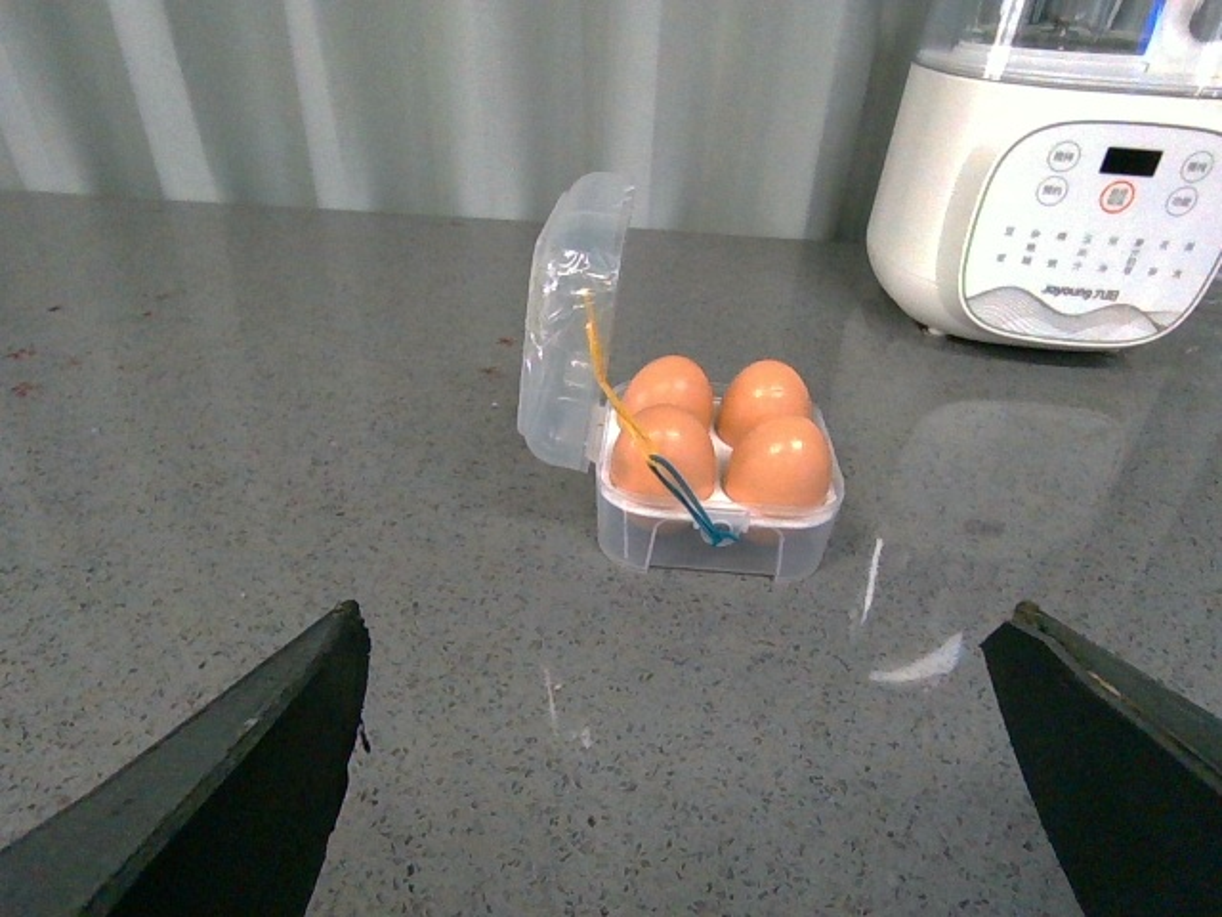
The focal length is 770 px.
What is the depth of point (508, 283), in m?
0.603
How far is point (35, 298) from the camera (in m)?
0.530
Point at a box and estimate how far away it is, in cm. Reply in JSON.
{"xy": [566, 421], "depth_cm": 29.3}
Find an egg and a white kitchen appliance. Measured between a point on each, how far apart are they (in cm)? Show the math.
Egg: pixel (770, 390), depth ≈ 33.1 cm
White kitchen appliance: pixel (1045, 214), depth ≈ 45.6 cm
Gap across the image ≈ 22.8 cm
Depth gap = 45.6 - 33.1 = 12.5 cm
Distance = √(gap across the image² + depth gap²) = √(22.8² + 12.5²) = 26.0 cm
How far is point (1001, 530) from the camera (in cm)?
35.3
